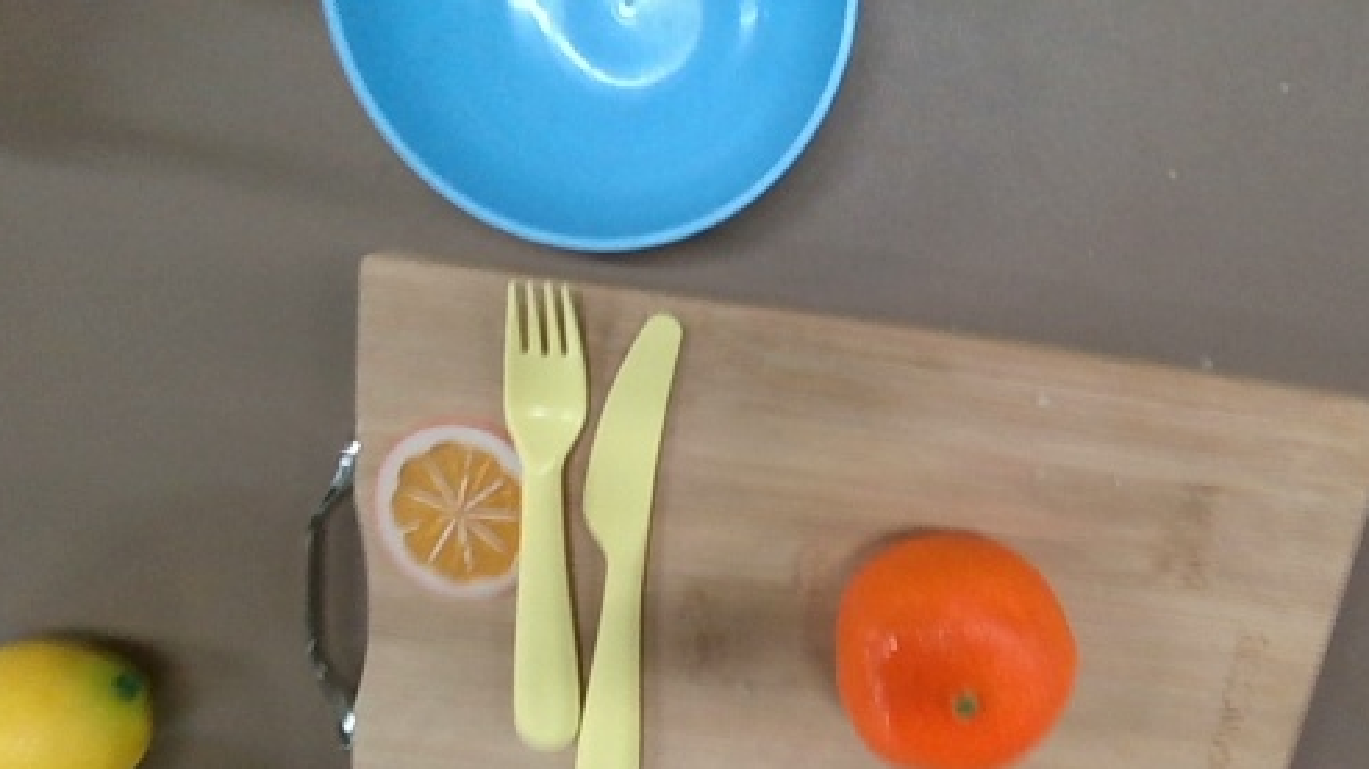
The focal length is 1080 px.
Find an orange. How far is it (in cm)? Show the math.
Pixel: (959, 651)
Opposite edges: (837, 653), (1076, 653)
Span in pixels = 1076 - 837 = 239 px
Actual span ≈ 7.3 cm
Distance = focal length · actual span / span in pixels = 1080 · 7.3 / 239 = 33.0 cm
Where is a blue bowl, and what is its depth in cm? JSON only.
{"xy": [592, 15], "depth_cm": 30.8}
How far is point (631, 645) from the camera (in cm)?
36.4
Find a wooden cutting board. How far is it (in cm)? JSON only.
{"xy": [1192, 506], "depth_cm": 35.4}
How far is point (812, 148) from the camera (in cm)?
33.3
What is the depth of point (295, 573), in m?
0.371
